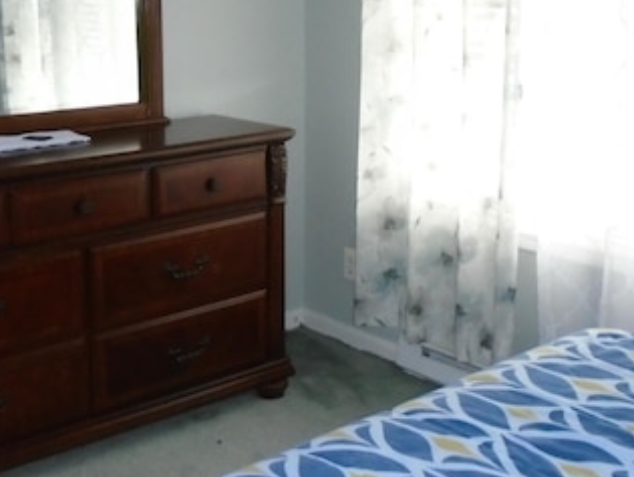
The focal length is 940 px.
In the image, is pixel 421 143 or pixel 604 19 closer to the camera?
pixel 604 19

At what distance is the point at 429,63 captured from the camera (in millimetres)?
3236

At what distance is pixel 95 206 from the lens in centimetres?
274

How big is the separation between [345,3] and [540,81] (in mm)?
1005

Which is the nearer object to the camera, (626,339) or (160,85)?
(626,339)

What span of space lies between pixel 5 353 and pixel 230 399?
950 mm

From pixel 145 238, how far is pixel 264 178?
0.52m

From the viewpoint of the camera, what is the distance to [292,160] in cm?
393

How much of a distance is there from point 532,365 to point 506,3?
1368 mm

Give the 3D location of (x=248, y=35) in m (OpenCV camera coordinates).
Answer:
(-0.27, -0.80, 3.64)

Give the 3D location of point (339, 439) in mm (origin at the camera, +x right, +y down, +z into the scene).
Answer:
(36, 355, 1720)

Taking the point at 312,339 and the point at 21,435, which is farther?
the point at 312,339

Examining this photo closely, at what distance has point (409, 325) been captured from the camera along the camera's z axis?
351cm

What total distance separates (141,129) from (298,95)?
917 millimetres

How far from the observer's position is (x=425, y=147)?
332cm

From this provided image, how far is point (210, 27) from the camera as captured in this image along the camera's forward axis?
3506mm

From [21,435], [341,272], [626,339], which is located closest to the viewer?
[626,339]

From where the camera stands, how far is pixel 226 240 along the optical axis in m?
3.13

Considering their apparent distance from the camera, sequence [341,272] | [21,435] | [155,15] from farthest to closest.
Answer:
[341,272] > [155,15] > [21,435]

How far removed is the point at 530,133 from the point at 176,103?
1290mm

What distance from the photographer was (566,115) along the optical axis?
2.89 meters

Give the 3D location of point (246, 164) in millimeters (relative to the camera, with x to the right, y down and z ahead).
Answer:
(-238, -250, 3132)

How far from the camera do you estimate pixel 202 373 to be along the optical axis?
318cm
